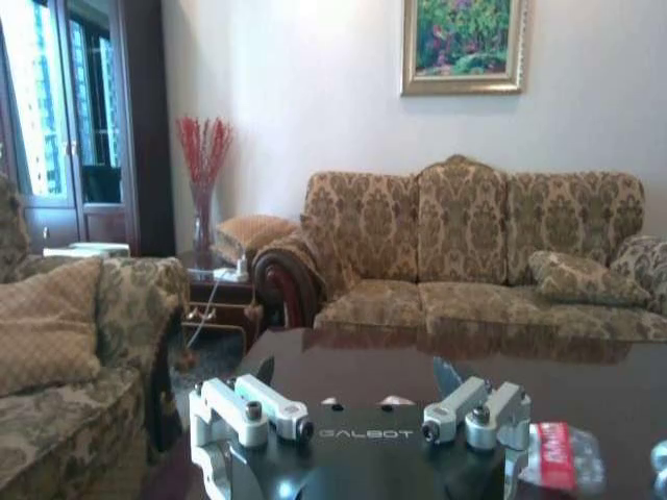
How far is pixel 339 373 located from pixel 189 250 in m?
2.12

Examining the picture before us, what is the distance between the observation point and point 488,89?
2.23m

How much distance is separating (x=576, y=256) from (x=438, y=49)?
129.0 centimetres

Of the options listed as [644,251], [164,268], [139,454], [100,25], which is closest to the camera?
[139,454]

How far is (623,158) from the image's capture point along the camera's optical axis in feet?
7.07

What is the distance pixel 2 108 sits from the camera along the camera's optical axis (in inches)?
90.77

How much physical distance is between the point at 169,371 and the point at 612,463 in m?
1.30

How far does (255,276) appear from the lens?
5.440 feet

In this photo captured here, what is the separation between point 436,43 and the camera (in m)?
2.24

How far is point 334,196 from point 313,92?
0.65m

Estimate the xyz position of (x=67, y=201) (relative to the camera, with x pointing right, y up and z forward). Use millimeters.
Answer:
(-1884, 256, 2332)

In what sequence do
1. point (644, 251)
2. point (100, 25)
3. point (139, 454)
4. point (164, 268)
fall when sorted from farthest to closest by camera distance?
point (100, 25) > point (644, 251) > point (164, 268) > point (139, 454)

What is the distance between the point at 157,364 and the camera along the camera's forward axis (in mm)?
1175

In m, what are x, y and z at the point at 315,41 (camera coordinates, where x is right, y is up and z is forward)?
(-0.157, 1.103, 2.363)

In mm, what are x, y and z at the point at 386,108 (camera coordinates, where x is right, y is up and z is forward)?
(337, 741, 2345)

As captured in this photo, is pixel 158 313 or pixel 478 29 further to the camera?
pixel 478 29

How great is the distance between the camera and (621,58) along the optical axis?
82.89 inches

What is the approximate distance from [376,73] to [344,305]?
4.413 ft

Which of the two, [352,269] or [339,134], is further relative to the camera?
[339,134]

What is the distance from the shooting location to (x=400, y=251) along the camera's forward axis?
2.08 m

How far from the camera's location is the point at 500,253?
199.9 cm

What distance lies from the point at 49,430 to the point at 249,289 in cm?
97.4

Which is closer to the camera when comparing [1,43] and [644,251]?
[644,251]
